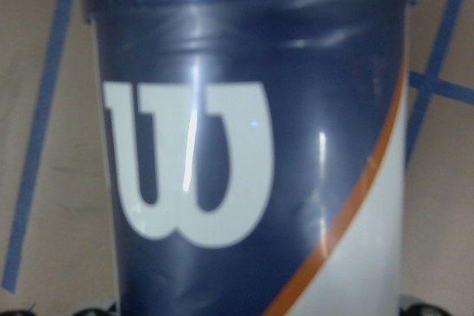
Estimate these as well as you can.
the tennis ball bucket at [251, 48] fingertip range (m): 0.098
